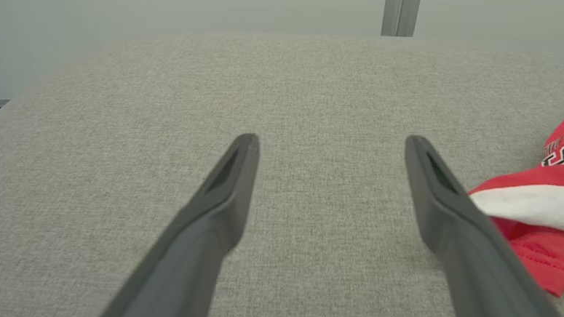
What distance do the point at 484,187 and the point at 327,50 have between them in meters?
0.26

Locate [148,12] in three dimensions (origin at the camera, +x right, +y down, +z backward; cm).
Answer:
(-27.7, -30.4, -74.2)

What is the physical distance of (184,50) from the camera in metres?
0.41

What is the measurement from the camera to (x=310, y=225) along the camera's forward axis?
8.38 inches

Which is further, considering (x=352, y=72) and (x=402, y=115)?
(x=352, y=72)

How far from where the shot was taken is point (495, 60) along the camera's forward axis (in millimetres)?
362

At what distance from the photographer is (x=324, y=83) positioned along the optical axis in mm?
325

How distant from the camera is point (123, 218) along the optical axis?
227 mm

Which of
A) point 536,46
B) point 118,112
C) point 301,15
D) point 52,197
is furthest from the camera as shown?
point 301,15

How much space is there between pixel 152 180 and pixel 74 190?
0.05 m

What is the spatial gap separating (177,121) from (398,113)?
0.18 metres

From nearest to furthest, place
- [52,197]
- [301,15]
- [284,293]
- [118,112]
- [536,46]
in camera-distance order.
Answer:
[284,293], [52,197], [118,112], [536,46], [301,15]

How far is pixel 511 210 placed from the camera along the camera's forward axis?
0.17 metres

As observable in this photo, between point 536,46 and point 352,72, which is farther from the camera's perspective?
point 536,46

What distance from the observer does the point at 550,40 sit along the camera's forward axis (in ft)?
2.35

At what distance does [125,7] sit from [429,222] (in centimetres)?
81.4

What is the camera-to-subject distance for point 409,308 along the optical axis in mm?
177

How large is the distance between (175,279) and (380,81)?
29.6cm

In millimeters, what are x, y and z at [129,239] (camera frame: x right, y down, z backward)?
(-86, 46, -215)

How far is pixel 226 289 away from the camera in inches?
7.51

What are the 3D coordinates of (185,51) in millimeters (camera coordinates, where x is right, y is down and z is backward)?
(-109, -122, -404)

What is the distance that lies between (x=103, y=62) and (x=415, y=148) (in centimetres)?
39.4

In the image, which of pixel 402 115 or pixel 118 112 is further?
pixel 118 112
